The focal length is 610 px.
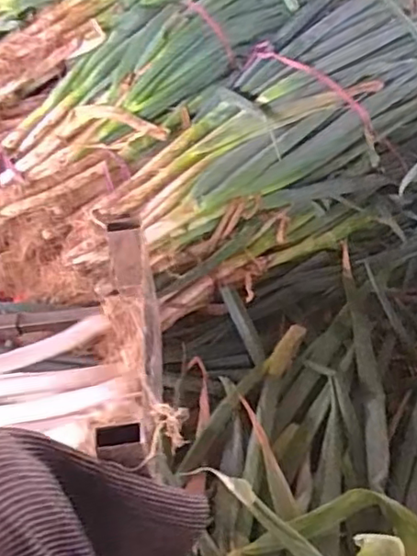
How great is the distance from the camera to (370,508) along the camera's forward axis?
27.92 inches

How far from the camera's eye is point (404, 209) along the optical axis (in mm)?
1103

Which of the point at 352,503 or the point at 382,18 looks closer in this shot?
the point at 352,503

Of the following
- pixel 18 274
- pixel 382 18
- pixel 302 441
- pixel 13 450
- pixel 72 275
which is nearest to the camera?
pixel 13 450

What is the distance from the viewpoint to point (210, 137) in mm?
1055

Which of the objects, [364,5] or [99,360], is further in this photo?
[364,5]

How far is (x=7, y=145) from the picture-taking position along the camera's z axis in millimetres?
1161

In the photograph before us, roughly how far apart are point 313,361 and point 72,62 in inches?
30.73

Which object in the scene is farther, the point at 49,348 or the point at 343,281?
the point at 343,281

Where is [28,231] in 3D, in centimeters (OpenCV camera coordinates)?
(-30.1, -7.8, 102.8)

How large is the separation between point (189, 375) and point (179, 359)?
0.170ft

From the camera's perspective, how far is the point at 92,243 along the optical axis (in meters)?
0.99

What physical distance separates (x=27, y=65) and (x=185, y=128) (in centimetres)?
37.0

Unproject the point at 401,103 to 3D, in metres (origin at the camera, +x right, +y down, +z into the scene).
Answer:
(0.362, -0.327, 1.133)

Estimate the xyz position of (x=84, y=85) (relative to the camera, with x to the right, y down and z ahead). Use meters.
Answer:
(-0.238, -0.370, 1.191)

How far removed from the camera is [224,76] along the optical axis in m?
1.17

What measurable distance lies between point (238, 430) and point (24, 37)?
90.8 centimetres

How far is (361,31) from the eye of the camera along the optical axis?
113.8 centimetres

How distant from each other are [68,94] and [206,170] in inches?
14.39

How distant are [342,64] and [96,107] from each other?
0.46 meters

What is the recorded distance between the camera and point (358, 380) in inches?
34.60

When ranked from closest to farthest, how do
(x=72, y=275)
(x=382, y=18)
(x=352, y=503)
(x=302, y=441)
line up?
1. (x=352, y=503)
2. (x=302, y=441)
3. (x=72, y=275)
4. (x=382, y=18)

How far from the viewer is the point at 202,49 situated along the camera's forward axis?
45.85 inches
